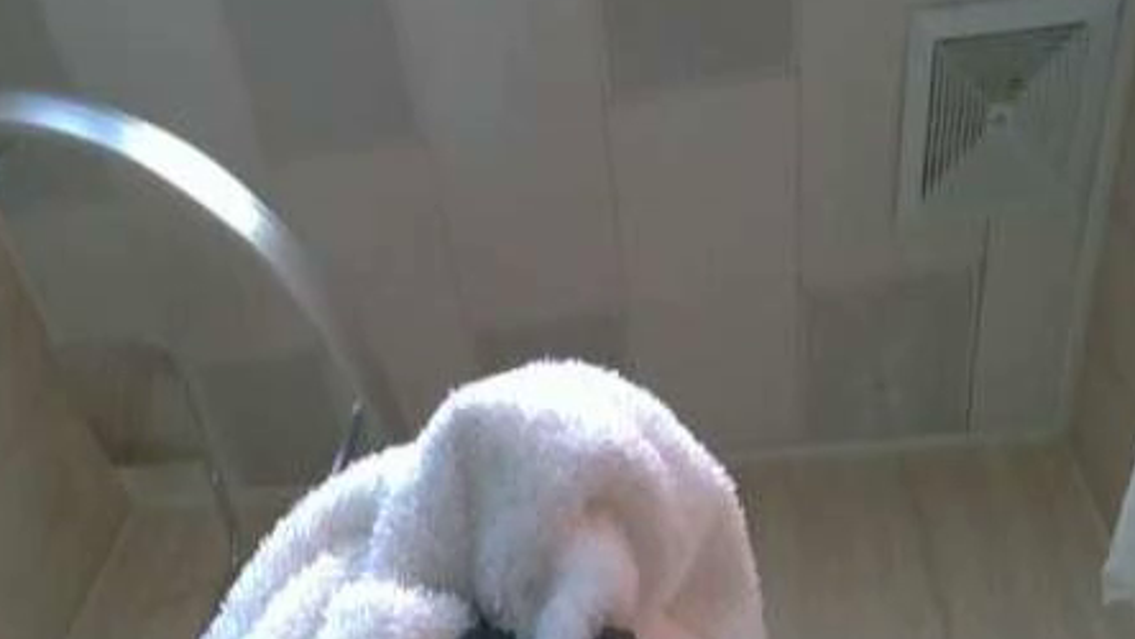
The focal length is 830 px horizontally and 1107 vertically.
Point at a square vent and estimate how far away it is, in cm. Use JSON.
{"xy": [1003, 75], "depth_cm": 122.6}
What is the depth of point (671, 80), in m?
1.291
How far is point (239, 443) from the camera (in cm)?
174.1
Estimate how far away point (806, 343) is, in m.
1.468
